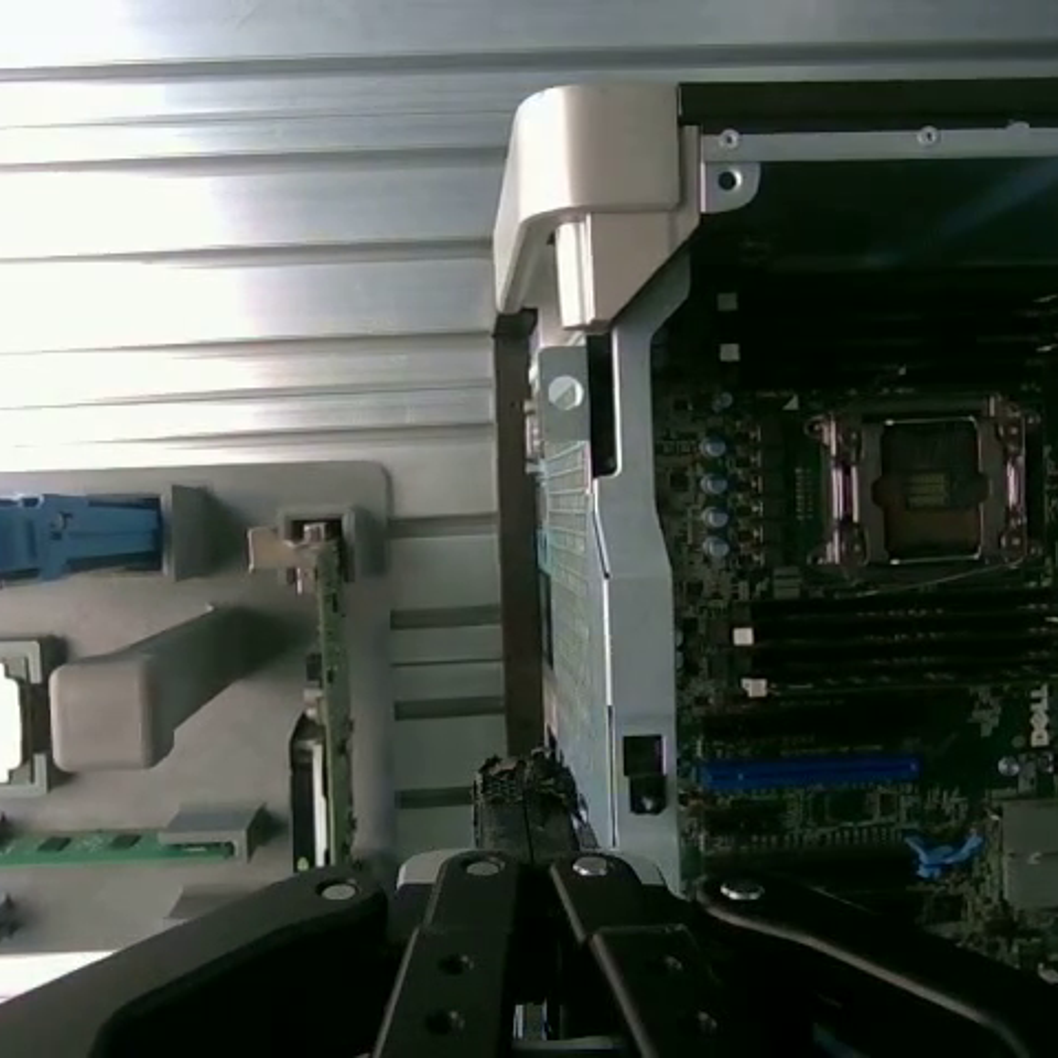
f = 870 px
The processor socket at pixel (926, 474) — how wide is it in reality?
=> Just about 8.5 centimetres.
